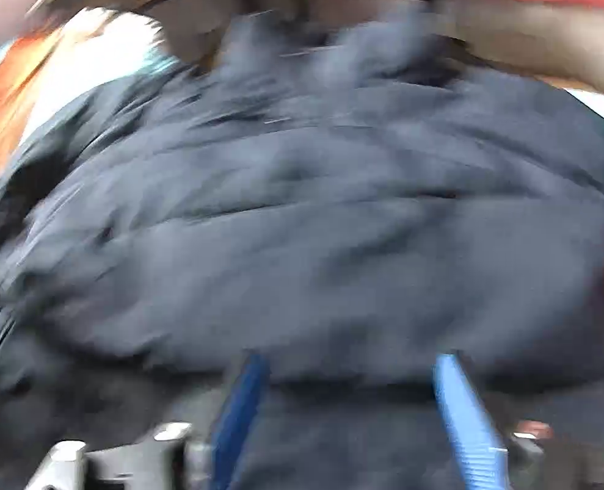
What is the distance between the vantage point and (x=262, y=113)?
13.19 inches

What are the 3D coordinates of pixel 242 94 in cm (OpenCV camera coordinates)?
(-6.4, -15.5, 36.2)

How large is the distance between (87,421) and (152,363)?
0.184ft

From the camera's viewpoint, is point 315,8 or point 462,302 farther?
point 315,8

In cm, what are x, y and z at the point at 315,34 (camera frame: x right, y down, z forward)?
(0.9, -25.9, 40.9)

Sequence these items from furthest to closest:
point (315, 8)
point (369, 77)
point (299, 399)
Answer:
1. point (315, 8)
2. point (369, 77)
3. point (299, 399)

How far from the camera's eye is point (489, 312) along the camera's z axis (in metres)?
0.136

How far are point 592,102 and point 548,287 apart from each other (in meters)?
0.283

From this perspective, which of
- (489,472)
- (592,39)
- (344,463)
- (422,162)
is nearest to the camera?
(489,472)

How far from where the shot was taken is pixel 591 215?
0.160m

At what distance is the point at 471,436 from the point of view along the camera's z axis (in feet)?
0.232

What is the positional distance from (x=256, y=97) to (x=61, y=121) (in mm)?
226

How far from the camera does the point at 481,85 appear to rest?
0.268 metres

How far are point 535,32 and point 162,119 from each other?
63.93 inches

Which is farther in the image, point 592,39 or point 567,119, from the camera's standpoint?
point 592,39

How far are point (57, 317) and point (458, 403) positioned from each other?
0.204 meters

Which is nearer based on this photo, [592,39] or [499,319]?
[499,319]

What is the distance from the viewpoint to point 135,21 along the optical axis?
0.654 m

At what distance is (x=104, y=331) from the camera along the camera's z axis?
170 mm

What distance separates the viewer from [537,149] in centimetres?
20.9

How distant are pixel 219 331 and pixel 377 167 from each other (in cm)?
12.0

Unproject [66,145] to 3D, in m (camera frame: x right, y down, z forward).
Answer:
(-0.249, -0.105, 0.326)

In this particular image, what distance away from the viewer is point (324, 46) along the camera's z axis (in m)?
0.380
